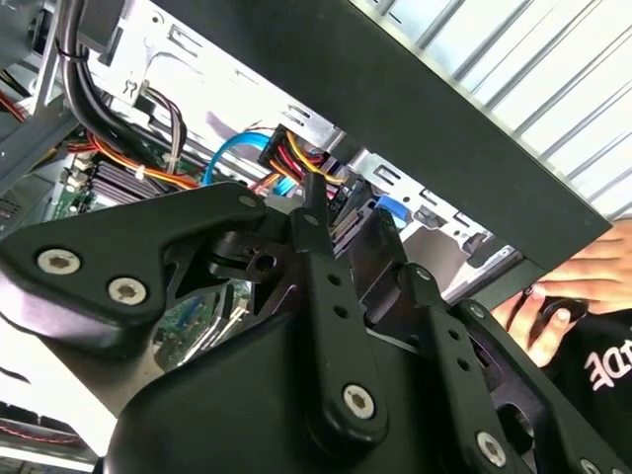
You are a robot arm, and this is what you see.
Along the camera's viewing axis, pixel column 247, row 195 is 117 millimeters out.
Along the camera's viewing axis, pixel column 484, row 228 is 185 millimeters out.
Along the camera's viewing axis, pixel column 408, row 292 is 119 millimeters out.
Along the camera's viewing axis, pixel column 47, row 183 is 351 millimeters out.
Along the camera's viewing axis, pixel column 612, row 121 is 331 millimeters out.
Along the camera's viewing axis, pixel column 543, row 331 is 423 millimeters out.
